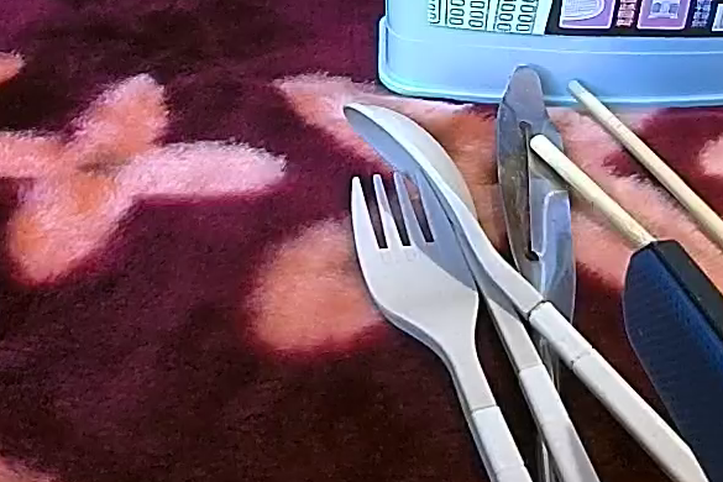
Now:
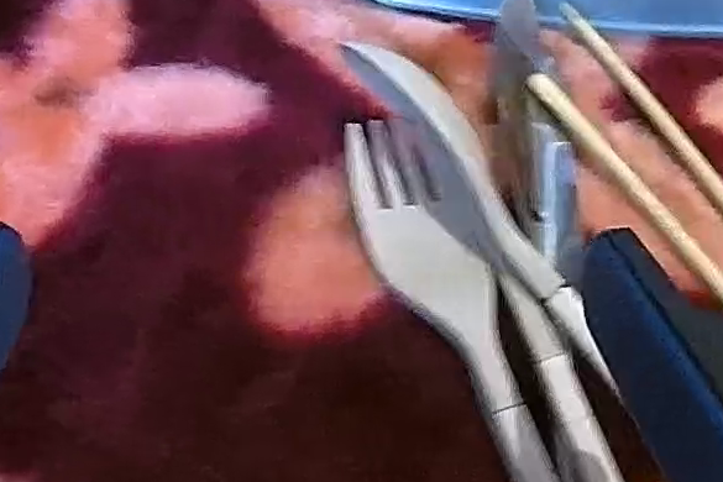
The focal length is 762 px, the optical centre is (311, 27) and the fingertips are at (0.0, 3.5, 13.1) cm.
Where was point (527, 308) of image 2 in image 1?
[508, 324]
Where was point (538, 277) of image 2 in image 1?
[519, 297]
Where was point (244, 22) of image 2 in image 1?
[270, 109]
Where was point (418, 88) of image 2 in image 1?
[416, 145]
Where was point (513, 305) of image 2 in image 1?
[496, 323]
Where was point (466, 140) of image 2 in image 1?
[458, 188]
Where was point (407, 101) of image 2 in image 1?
[406, 158]
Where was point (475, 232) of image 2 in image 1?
[463, 264]
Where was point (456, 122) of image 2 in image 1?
[450, 174]
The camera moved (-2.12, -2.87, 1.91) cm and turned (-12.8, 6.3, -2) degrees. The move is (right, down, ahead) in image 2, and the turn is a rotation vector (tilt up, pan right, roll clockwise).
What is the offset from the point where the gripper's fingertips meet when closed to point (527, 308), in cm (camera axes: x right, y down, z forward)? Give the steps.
In image 1: (508, 324)
Lens distortion: significant, but it mostly cancels in the depth
Corrected for the turn = (508, 324) rotated by (12.8, -6.3, 2) degrees = (405, 141)
Parallax in y = 141 - 308 = -167 px
Pixels from centre = 141 - 27 = 114 px
Depth = (focal length * move down - pixels from centre * move ahead) / parallax = (762 * (-2.87) - 114 * 1.91) / (-167) = (-2186.94 - 217.74) / (-167) = -2404.68 / (-167) = 14.4 cm
Right of the camera ~ 4.4 cm
Down from the camera ~ 5.8 cm
From the fingertips = (right, down, depth) - fingertips = (4.4, 5.8, 14.4) - (0.0, 3.5, 13.1) = (4.4, 2.3, 1.3) cm
Would closing now pinch that exact spot? no
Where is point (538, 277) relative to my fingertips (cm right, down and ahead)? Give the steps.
In image 1: (519, 297)
Lens distortion: significant, but it mostly cancels in the depth
Corrected for the turn = (519, 297) rotated by (12.8, -6.3, 2) degrees = (417, 118)
Parallax in y = 118 - 277 = -159 px
Pixels from centre = 118 - 27 = 91 px
Depth = (focal length * move down - pixels from centre * move ahead) / parallax = (762 * (-2.87) - 91 * 1.91) / (-159) = (-2186.94 - 173.81) / (-159) = -2360.75 / (-159) = 14.8 cm
Right of the camera ~ 4.7 cm
Down from the camera ~ 5.2 cm
From the fingertips = (right, down, depth) - fingertips = (4.7, 5.2, 14.8) - (0.0, 3.5, 13.1) = (4.7, 1.7, 1.7) cm
Would closing now pinch that exact spot? no
